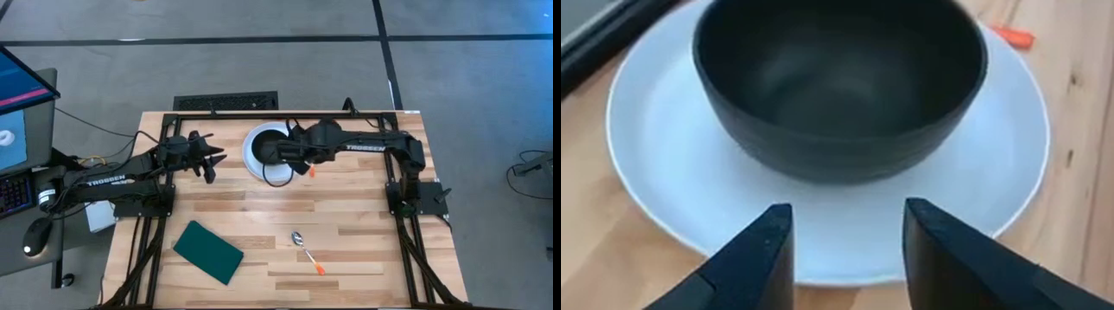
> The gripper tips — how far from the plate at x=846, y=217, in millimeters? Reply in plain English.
Approximately 181 millimetres.
